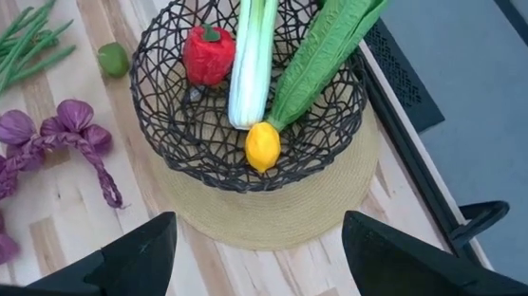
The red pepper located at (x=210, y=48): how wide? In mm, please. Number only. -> 73
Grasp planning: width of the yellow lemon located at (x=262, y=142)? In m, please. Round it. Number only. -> 0.05
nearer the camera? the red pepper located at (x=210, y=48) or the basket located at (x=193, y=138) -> red pepper
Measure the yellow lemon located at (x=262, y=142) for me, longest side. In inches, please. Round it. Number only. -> 3
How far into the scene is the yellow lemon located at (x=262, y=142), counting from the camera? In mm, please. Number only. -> 429
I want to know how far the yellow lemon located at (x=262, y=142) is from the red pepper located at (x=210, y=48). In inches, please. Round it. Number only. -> 6
